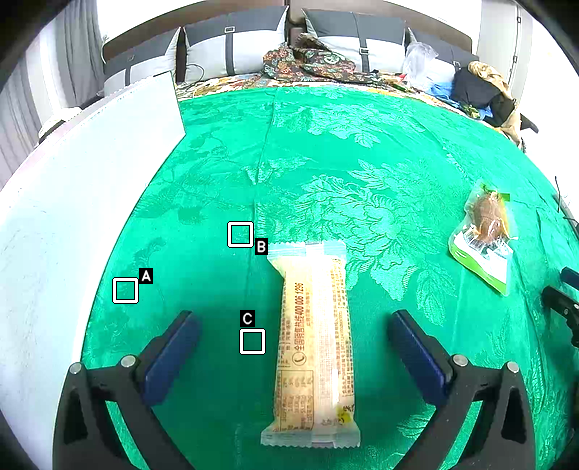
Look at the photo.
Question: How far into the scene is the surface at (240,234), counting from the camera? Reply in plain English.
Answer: The camera is 0.15 m from the surface at (240,234).

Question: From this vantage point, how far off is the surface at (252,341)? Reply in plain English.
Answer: About 0.11 m from the camera.

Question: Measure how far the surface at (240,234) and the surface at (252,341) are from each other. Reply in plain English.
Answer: Roughly 0.07 m in a straight line.

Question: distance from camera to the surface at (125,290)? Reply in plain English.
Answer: The camera is 0.12 m from the surface at (125,290).

